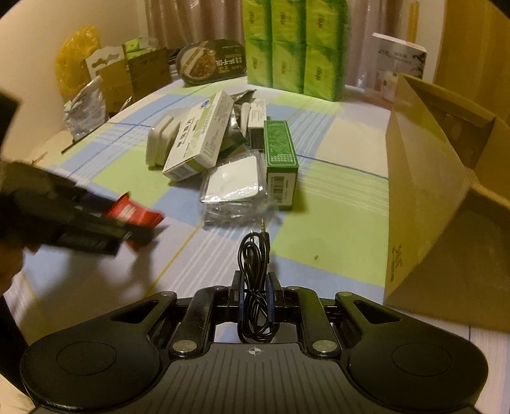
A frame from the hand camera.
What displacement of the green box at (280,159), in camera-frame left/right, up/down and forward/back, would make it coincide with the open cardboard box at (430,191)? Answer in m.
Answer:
0.092 m right, 0.038 m down, 0.089 m back
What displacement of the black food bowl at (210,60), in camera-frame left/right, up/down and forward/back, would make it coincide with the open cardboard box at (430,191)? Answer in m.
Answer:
0.234 m right, 0.421 m down, 0.413 m back
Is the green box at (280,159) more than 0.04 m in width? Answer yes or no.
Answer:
no
